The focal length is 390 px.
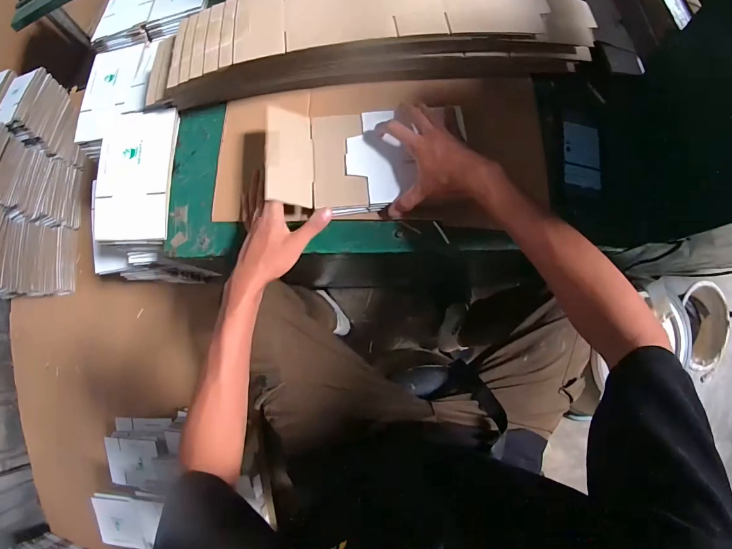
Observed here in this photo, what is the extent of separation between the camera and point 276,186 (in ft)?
1.55

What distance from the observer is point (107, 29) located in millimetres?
626

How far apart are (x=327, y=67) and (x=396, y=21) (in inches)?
4.78

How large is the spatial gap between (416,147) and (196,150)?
0.36 metres

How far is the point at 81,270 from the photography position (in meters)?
1.16

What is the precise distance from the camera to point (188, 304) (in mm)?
1156

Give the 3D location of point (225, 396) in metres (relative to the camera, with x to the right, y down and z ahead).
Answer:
(-0.159, 0.139, 0.411)

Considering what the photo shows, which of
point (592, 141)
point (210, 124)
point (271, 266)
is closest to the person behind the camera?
point (271, 266)

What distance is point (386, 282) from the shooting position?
45.03 inches

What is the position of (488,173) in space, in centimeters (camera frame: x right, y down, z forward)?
(13.7, -11.3, 41.5)

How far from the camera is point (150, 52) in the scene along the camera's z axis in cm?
65.7

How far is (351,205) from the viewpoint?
51.5 centimetres

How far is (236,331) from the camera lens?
435mm

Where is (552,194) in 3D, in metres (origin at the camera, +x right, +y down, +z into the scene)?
(0.284, -0.119, 0.542)

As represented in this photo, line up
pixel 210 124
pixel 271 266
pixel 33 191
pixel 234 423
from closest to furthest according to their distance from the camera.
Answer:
pixel 234 423
pixel 271 266
pixel 210 124
pixel 33 191

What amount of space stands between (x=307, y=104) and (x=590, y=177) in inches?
18.13

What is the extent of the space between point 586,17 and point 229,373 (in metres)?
0.74

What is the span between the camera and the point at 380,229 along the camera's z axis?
54.8 centimetres

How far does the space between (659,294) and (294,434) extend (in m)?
0.96

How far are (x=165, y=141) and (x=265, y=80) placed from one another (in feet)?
0.63

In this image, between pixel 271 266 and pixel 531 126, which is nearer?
pixel 271 266

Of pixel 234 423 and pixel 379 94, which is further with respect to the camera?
pixel 379 94

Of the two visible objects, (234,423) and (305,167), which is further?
(305,167)
